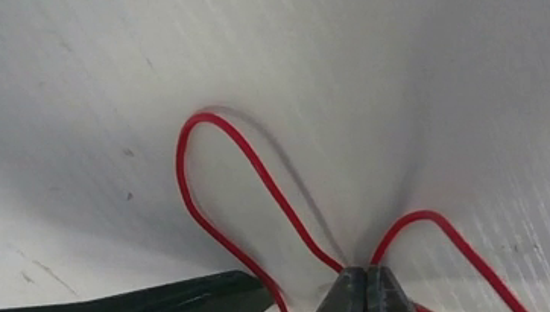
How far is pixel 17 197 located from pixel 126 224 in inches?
1.50

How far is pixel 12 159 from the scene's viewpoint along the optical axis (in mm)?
186

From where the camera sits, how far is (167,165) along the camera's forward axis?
15.7cm

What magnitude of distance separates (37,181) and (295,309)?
79mm

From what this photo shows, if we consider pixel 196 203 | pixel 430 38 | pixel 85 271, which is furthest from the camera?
pixel 85 271

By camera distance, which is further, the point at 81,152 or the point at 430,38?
the point at 81,152

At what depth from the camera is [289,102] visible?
0.127 metres

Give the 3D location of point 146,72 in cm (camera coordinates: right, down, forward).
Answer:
(-2.6, -1.7, 14.0)

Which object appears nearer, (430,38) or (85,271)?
(430,38)

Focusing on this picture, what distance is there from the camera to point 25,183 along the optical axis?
19.2cm

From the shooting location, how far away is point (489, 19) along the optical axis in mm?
97

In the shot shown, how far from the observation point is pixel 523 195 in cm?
11.4

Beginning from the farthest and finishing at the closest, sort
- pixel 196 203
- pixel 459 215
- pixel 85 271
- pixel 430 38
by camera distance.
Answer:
1. pixel 85 271
2. pixel 196 203
3. pixel 459 215
4. pixel 430 38

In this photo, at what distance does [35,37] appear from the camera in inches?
5.86

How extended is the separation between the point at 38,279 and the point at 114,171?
8.1 centimetres

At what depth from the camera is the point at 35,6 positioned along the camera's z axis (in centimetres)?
14.3

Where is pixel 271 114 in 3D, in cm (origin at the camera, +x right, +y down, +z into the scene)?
(0.0, -0.8, 13.1)

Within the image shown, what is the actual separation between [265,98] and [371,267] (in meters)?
0.045

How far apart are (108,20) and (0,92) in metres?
0.048

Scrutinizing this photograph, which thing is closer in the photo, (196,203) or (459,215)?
(459,215)

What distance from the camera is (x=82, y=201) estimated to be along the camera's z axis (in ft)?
0.606

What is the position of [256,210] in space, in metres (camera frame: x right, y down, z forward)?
(-0.004, 0.013, 0.153)

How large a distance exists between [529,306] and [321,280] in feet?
0.166
